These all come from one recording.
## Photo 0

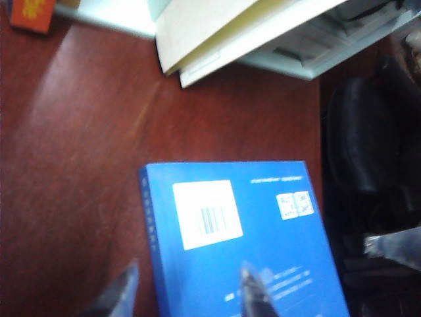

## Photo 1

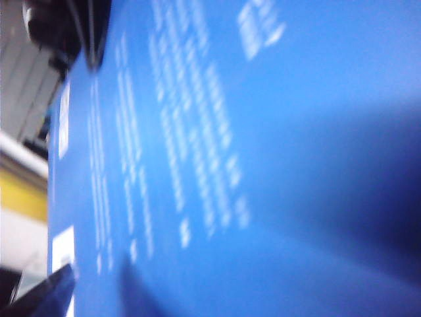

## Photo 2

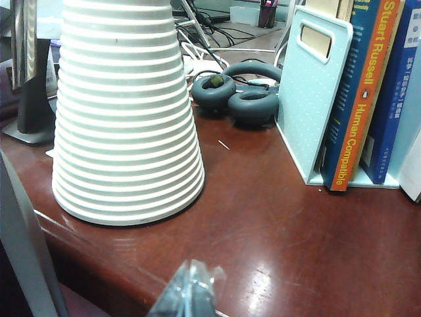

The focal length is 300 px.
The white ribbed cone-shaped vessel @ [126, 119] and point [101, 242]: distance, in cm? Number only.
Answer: 10.9
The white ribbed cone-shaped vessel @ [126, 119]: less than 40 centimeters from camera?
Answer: Yes.
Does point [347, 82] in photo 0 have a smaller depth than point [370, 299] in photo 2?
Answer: No.
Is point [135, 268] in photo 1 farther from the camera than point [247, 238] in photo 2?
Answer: No.
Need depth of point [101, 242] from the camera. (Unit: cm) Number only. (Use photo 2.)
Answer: 25.9
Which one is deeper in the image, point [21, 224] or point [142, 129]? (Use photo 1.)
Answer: point [21, 224]
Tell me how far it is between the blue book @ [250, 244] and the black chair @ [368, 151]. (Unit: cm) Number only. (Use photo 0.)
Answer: 91.0
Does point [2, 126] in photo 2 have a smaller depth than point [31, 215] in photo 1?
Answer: No.
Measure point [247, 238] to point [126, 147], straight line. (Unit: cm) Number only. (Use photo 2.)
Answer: 13.8
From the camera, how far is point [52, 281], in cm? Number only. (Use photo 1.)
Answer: 9.8
